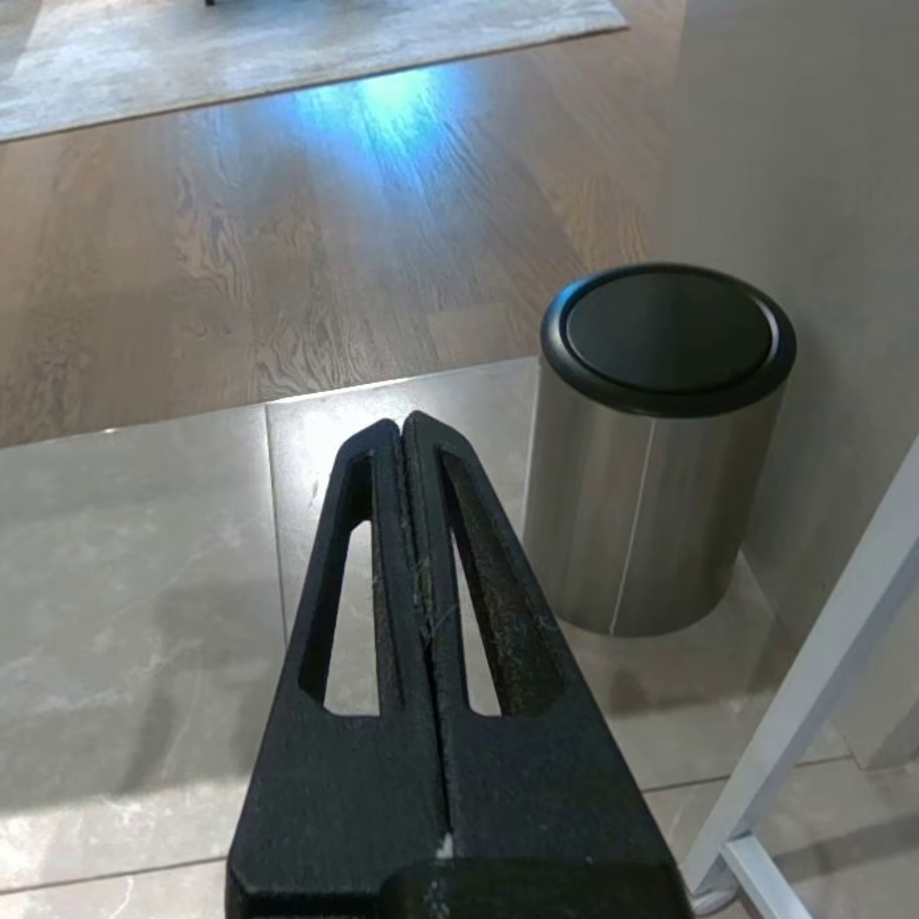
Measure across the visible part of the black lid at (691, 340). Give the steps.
Real size ≈ 19.5 cm
Endpoints: (542, 340), (793, 340)
Size in pixels = 793 - 542 = 251 px
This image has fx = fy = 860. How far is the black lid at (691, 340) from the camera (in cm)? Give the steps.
Depth = focal length × real size / size in pixels = 860 × 19.5 / 251 = 66.8 cm
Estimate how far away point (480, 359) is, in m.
1.135
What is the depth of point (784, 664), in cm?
79.3
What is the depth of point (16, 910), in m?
0.738
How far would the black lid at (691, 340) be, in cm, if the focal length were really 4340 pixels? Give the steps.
Depth = focal length × real size / size in pixels = 4340 × 19.5 / 251 = 337.2 cm
